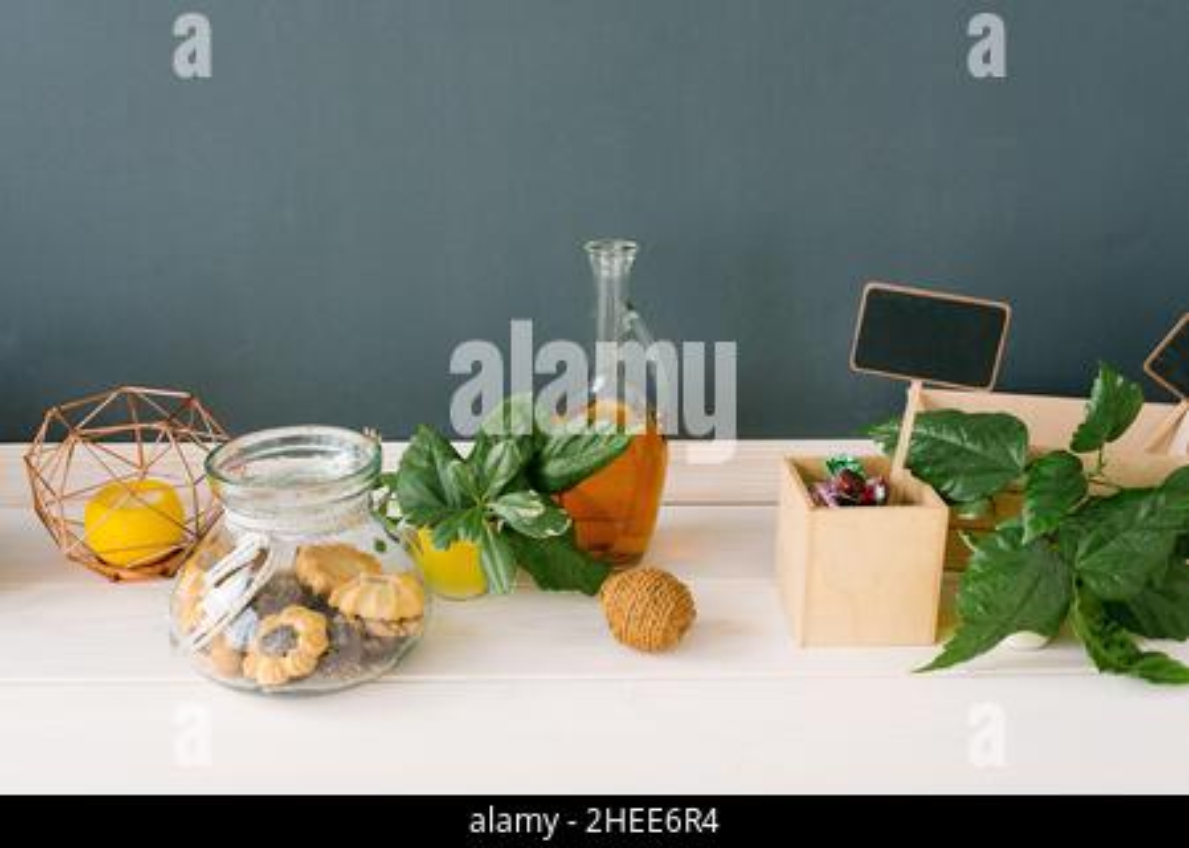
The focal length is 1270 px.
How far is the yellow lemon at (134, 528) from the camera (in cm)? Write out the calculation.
Opposite edges: (83, 523), (185, 523)
Physical size ≈ 7.9 cm
Apparent size = 185 − 83 = 102 px
Distance from the camera = focal length × physical size ÷ apparent size = 1270 × 7.9 ÷ 102 = 98.4 cm
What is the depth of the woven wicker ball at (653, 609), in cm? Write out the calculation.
Opposite edges: (600, 609), (696, 609)
Physical size ≈ 6.5 cm
Apparent size = 696 − 600 = 96 px
Distance from the camera = focal length × physical size ÷ apparent size = 1270 × 6.5 ÷ 96 = 86.0 cm
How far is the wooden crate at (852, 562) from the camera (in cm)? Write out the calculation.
Opposite edges: (865, 455), (864, 646)
Physical size ≈ 13.0 cm
Apparent size = √((865 − 864)² + (646 − 455)²) = 191 px
Distance from the camera = focal length × physical size ÷ apparent size = 1270 × 13.0 ÷ 191 = 86.4 cm
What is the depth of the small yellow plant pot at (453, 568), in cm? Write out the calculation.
Opposite edges: (414, 531), (485, 593)
Physical size ≈ 7.2 cm
Apparent size = √((485 − 414)² + (593 − 531)²) = 94 px
Distance from the camera = focal length × physical size ÷ apparent size = 1270 × 7.2 ÷ 94 = 97.3 cm
